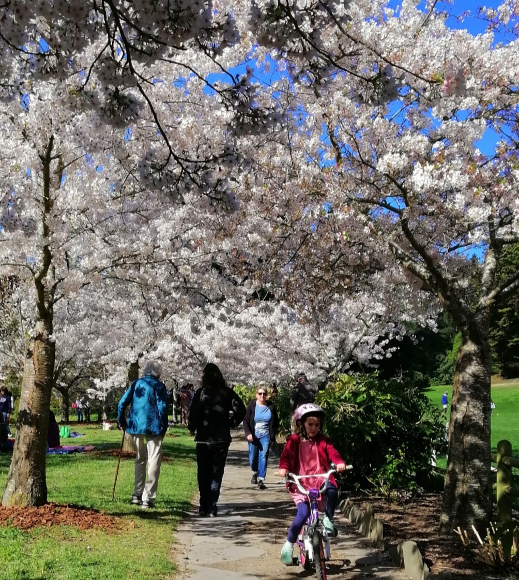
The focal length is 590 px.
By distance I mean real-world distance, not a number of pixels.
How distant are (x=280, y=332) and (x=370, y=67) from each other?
15085 millimetres

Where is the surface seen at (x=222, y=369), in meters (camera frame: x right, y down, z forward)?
(-1.48, 3.14, 23.33)

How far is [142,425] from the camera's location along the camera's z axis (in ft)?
23.9

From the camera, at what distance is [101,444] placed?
17.6 metres

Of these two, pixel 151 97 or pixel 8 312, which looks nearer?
pixel 151 97

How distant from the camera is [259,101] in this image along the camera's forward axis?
768 centimetres

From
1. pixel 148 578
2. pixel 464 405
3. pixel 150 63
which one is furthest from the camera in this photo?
pixel 464 405

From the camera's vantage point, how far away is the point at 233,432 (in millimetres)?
28125

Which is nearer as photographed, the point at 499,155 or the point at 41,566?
the point at 41,566

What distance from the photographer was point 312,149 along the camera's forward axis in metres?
8.32

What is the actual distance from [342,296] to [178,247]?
3.92 meters

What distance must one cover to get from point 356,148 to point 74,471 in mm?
7805

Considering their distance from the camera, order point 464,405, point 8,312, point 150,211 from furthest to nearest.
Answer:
1. point 8,312
2. point 150,211
3. point 464,405

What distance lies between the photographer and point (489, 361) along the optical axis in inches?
260

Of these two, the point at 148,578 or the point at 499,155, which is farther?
the point at 499,155

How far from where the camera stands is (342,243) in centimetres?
871

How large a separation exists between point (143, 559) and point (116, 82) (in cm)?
386

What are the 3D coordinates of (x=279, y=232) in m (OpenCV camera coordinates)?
(0.31, -0.90, 9.20)

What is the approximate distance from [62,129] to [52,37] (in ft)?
9.15

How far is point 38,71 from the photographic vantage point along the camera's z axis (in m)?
3.61

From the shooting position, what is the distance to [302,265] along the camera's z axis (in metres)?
9.24

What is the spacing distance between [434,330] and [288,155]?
17.2 meters

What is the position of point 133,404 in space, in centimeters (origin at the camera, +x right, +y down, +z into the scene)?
(-160, 145, 747)
